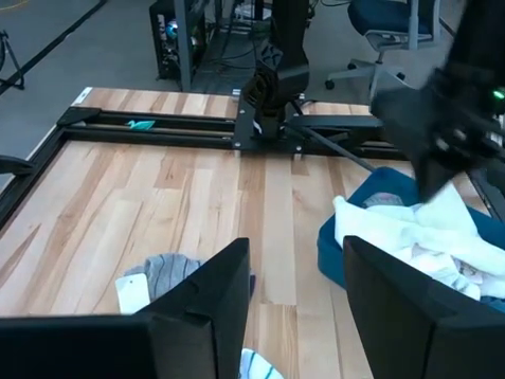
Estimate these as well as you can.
The lateral move that lines the hand up with the white cloth at column 426, row 227 is 17.9 cm right.
Along the gripper's pointing direction, the white cloth at column 426, row 227 lies ahead of the fingertips by 28.0 cm.
